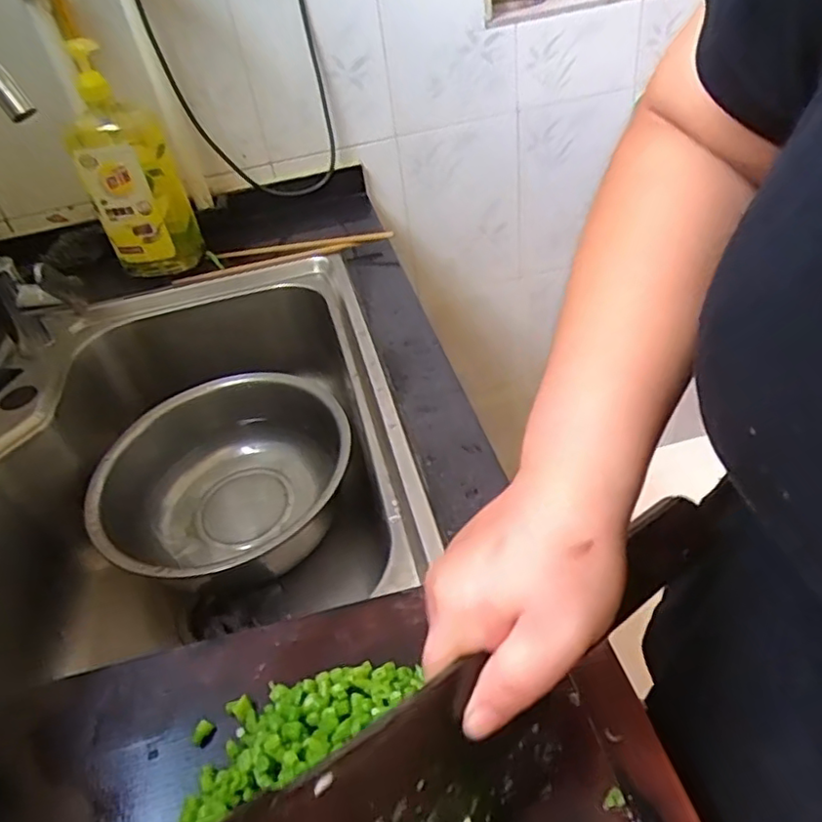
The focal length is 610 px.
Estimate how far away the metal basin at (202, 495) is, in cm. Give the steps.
Edges: (89, 480), (342, 480)
Real span ≈ 28.7 cm
Span in the image = 342 - 89 = 253 px
Depth = focal length · real span / span in the image = 610 · 28.7 / 253 = 69.2 cm
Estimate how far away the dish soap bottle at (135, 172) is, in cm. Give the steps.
Edges: (72, 38), (171, 275)
Real span ≈ 33.5 cm
Span in the image = √((171 - 72)² + (275 - 38)²) = 257 px
Depth = focal length · real span / span in the image = 610 · 33.5 / 257 = 79.5 cm
